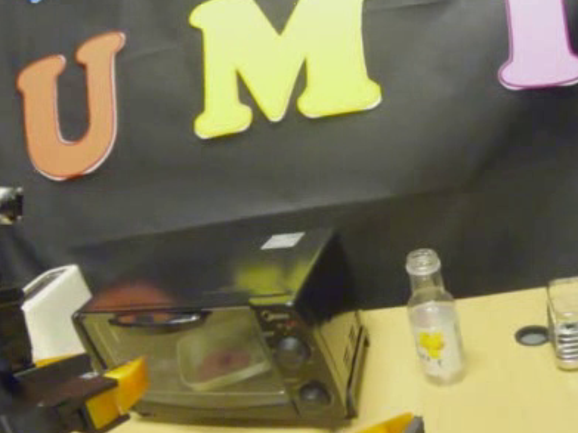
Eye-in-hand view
Depth-wise, which is further back, the oven at (223,334) or the spot at (501,226)? Reply in plain English.

Given the oven at (223,334) and the spot at (501,226), the farther one from the lens is the spot at (501,226).

What is the distance between the camera and the spot at (493,287)? Reply in plain English.

Measured from the camera, the spot at (493,287) is 784 mm away.

what depth is the spot at (491,333) at
Reply in plain English.

From the viewpoint of this photo, the spot at (491,333) is 583 mm away.

The spot at (311,340) from the spot at (250,418), distance? Reply in plain English.

The distance from the spot at (311,340) to the spot at (250,418) is 181 mm.

Does the spot at (241,405) fall at a range of less than 300 mm from the camera? (Y/N)

N.

